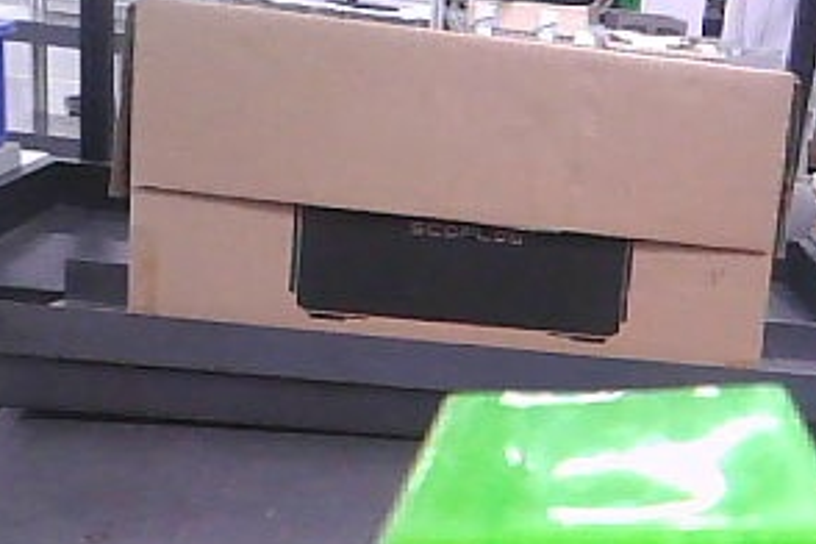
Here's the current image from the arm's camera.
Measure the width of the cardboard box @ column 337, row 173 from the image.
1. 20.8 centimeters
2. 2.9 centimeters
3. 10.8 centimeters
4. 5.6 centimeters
1.
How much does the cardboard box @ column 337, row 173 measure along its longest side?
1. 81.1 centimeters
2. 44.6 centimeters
2.
